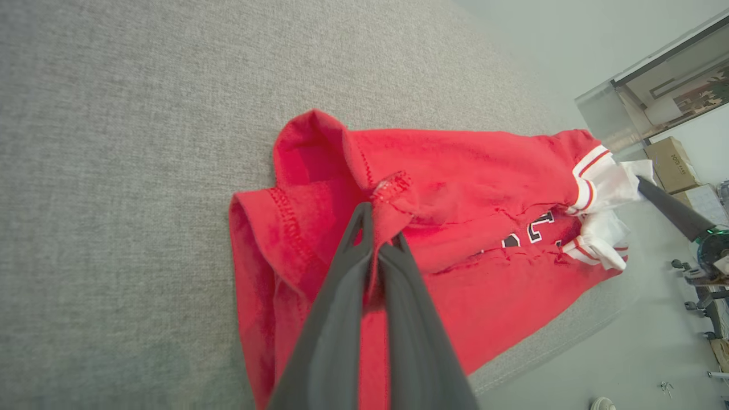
Query: Relative to the camera, is the spot at pixel (548, 350) farther off than the spot at pixel (140, 345)? (Y/N)
Result: Y.
Query: Relative to the camera, is the spot at pixel (484, 261) farther off than the spot at pixel (615, 132)? (Y/N)
Result: N.
Query: At what distance from the camera does the spot at pixel (229, 211) appear, in centimetres?
Result: 12.3 centimetres.
